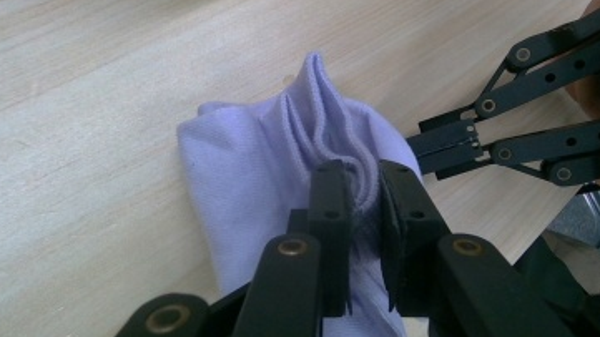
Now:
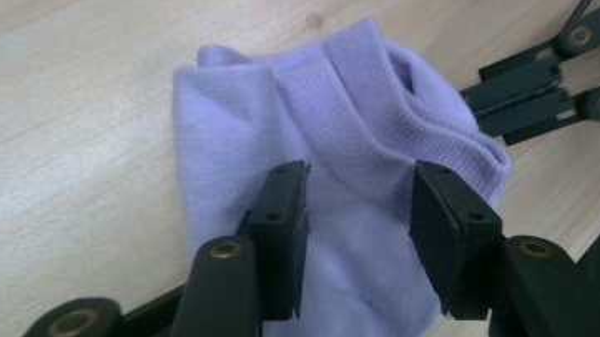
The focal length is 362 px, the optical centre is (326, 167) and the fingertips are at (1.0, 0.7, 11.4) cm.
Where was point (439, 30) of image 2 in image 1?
[392, 88]
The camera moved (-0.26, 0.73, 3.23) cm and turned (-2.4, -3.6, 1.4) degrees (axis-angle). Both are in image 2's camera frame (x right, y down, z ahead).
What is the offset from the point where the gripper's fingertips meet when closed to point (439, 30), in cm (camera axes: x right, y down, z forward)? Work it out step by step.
Match in image 1: (392, 88)
Lens distortion: small
Corrected for the turn = (392, 88) rotated by (2.4, 3.6, -1.4) degrees = (414, 69)
Shift in y = 69 - 30 = 39 px
Pixels from centre = 69 - 167 = -98 px
Depth = (focal length × move down - pixels from centre × move ahead) / shift = (362 × 0.73 - (-98) × 3.23) / 39 = (264.26 - (-316.54)) / 39 = 580.8 / 39 = 14.9 cm
Right of the camera = (x - centre x) × depth / focal length = (439 - 326) × 14.9 / 362 = 4.7 cm
Down from the camera = (y - centre y) × depth / focal length = (30 - 167) × 14.9 / 362 = -5.6 cm
From the fingertips = (right, down, depth) - fingertips = (4.7, -5.6, 14.9) - (1.0, 0.7, 11.4) = (3.7, -6.3, 3.5) cm
If I closed now, would that point be between the fingertips? no
